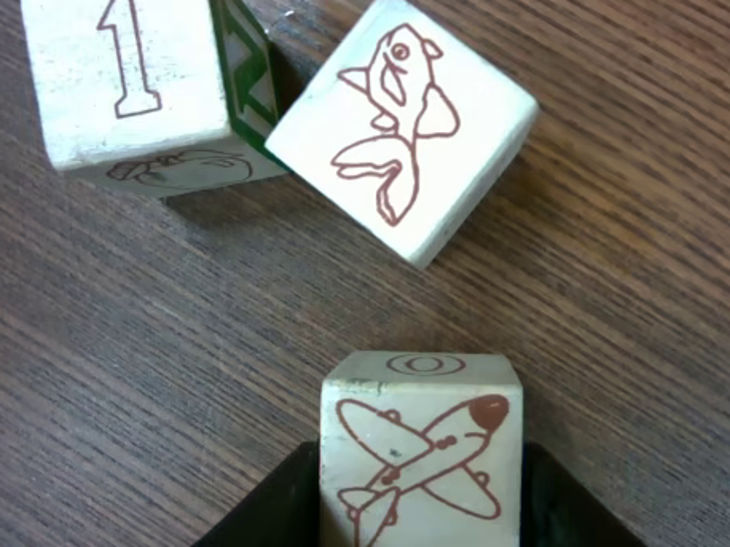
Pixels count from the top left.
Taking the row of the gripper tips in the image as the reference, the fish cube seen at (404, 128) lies above it.
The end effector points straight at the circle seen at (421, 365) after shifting 0mm to the right and 19mm up.
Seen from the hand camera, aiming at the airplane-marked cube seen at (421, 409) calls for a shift up.
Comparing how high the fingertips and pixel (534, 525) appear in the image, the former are higher.
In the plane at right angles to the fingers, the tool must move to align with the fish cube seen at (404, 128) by 3mm to the left and 59mm up.
